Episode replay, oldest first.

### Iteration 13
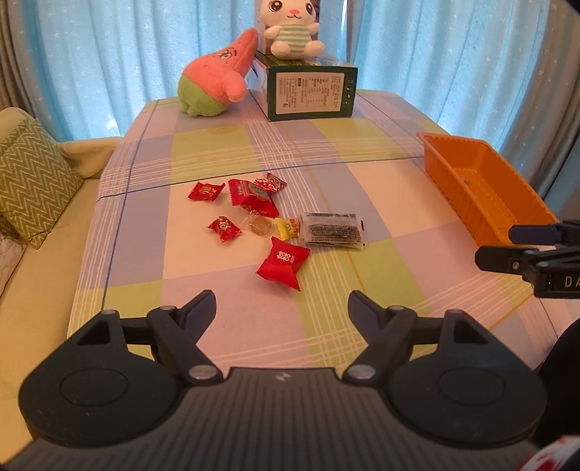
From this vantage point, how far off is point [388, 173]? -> 44.7 centimeters
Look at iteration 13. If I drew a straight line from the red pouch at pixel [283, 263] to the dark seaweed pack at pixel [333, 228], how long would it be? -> 7.8 centimeters
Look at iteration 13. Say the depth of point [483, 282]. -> 29.6 centimeters

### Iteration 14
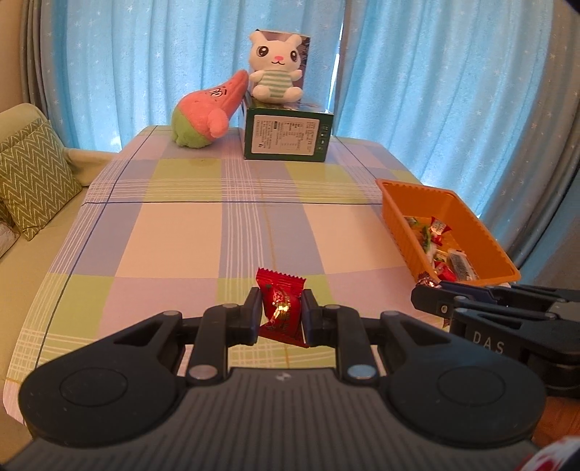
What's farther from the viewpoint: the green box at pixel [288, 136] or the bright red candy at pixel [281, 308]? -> the green box
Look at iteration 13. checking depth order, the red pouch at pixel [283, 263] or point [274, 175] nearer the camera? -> the red pouch at pixel [283, 263]
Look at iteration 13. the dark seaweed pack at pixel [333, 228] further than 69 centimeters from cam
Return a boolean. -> false
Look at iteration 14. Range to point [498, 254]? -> 37.5 centimeters
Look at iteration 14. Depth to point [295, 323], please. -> 14.0 centimeters
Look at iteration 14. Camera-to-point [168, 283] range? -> 32.7 centimeters
